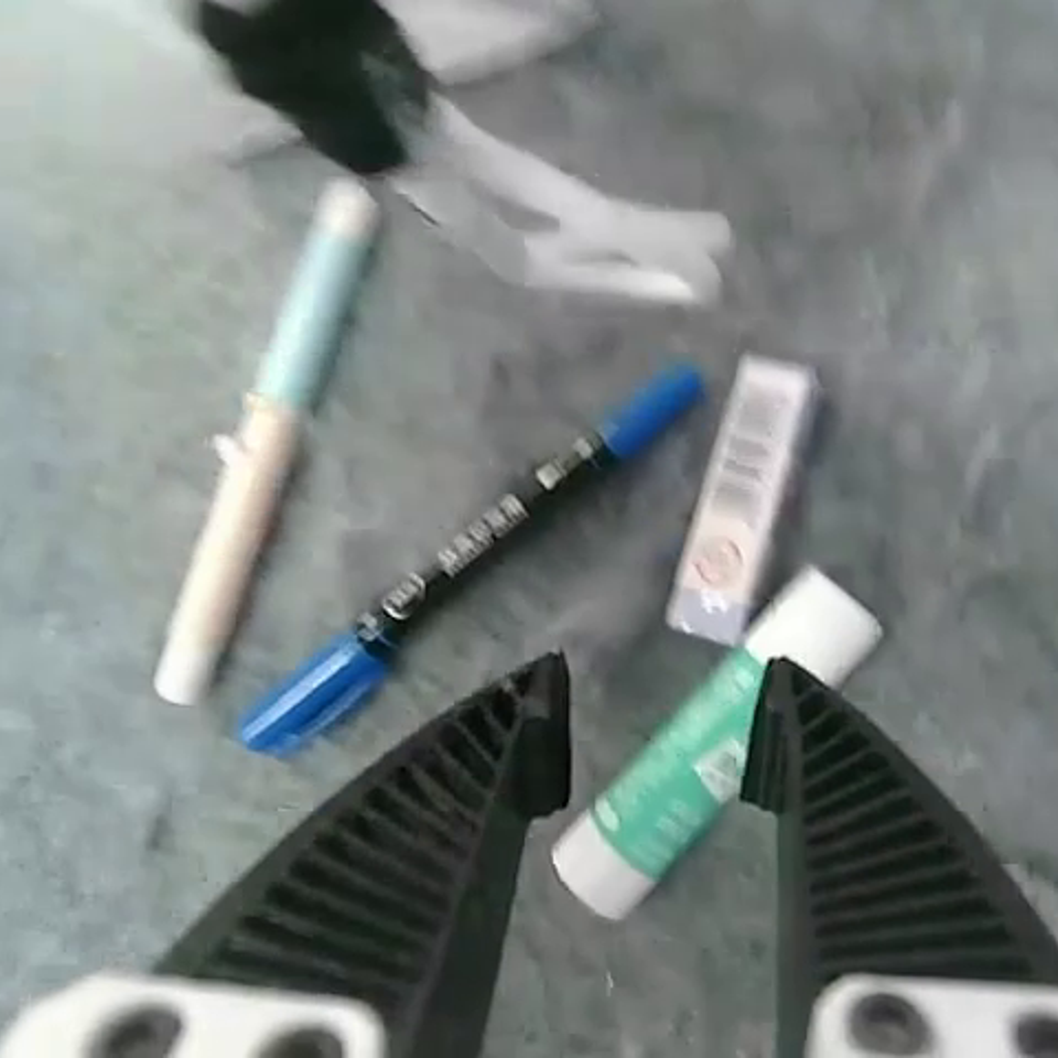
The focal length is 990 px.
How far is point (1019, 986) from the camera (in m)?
0.08
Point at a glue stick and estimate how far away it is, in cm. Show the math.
Pixel: (686, 781)
Opposite edges: (577, 899), (849, 595)
Size in the image = √((849 - 577)² + (899 - 595)²) = 408 px
Physical size ≈ 8.9 cm
Depth = focal length × physical size / size in the image = 990 × 8.9 / 408 = 21.6 cm
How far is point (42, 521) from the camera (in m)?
0.30
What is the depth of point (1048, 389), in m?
0.20
